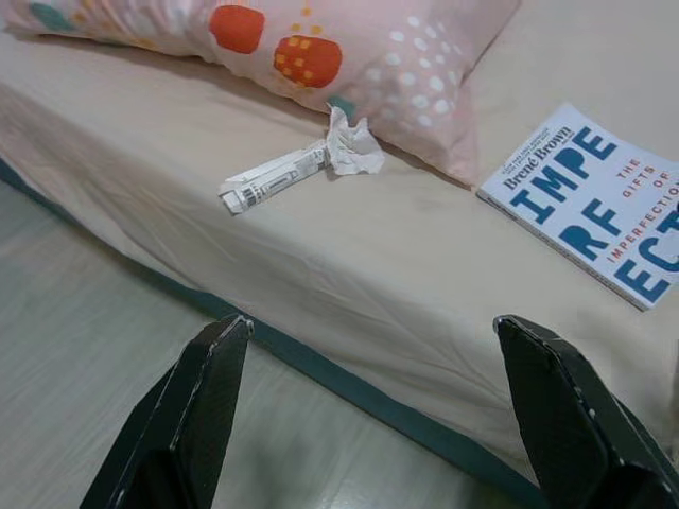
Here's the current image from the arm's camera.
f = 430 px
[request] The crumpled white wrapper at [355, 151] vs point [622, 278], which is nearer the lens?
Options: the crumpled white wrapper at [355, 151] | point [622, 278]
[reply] point [622, 278]
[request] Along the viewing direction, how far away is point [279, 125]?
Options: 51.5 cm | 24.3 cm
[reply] 51.5 cm
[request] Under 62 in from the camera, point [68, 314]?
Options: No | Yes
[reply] Yes
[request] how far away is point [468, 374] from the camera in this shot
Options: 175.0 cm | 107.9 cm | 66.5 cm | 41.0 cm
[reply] 41.0 cm
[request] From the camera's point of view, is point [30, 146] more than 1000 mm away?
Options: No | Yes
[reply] No
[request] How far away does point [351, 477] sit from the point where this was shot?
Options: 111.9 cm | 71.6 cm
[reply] 71.6 cm
